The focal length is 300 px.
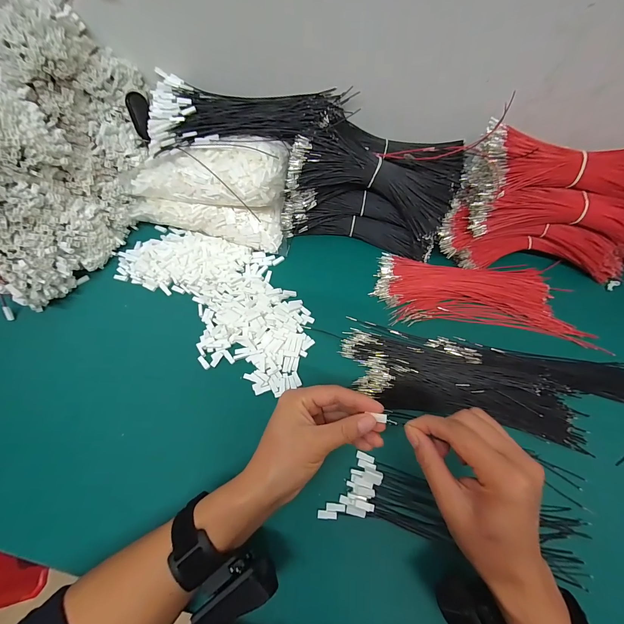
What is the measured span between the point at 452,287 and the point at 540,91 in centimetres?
25.6

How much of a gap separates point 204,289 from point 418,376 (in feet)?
1.018

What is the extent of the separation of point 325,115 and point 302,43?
6.85 inches

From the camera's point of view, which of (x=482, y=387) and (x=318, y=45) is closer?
(x=482, y=387)

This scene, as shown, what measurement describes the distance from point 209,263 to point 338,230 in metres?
0.200

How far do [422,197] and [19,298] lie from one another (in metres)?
0.540

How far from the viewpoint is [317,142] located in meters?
0.399

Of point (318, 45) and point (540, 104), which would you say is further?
point (318, 45)

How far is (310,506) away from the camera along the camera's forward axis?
0.311 meters

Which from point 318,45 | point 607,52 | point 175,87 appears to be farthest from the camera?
point 318,45

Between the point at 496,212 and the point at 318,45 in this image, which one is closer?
the point at 496,212

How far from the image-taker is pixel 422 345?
38.3cm

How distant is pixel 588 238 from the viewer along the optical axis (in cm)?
39.7

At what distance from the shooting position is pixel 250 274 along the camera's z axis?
436 millimetres

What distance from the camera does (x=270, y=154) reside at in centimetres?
40.3

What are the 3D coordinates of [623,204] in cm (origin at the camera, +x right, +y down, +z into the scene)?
(39.8, -13.8, 38.0)

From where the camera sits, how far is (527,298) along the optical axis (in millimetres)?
400

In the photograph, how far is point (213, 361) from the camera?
382 millimetres

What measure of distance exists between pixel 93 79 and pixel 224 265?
0.310 meters

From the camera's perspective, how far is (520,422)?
0.336 metres

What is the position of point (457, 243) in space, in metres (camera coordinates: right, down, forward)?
(0.204, -0.096, 0.416)

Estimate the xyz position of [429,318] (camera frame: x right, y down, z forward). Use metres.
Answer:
(0.160, 0.008, 0.403)

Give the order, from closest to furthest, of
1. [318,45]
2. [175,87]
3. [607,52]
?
1. [607,52]
2. [175,87]
3. [318,45]
